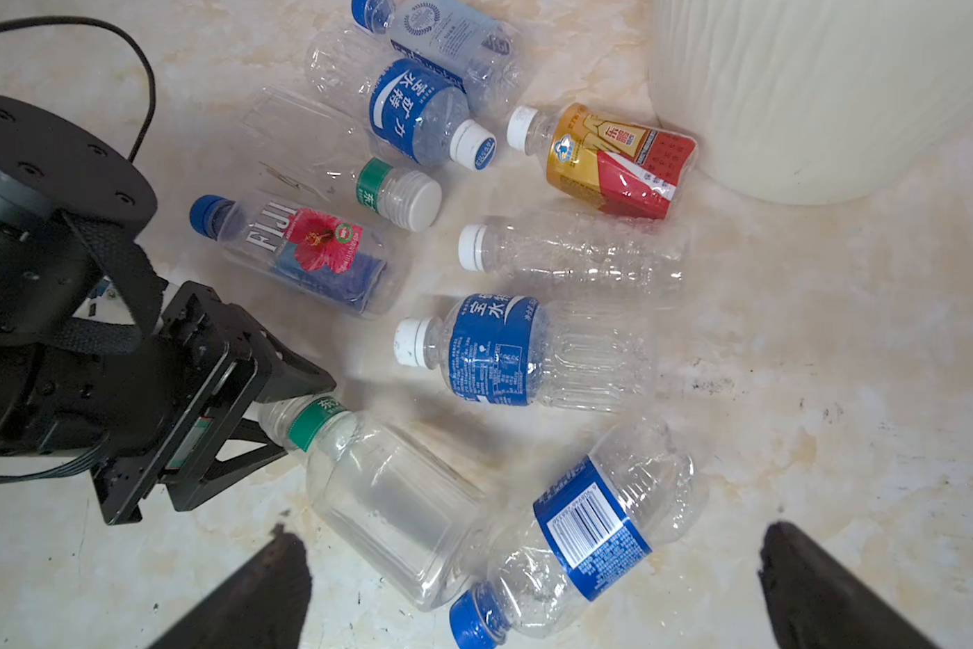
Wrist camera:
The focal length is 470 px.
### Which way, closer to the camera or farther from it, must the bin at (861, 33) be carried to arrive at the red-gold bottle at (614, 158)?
farther

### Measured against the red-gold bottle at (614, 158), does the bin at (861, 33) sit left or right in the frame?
right

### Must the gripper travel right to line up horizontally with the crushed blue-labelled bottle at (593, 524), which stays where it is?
Yes.

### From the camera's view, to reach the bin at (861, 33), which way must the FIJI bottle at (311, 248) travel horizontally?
right

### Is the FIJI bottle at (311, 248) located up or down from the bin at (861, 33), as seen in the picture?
down

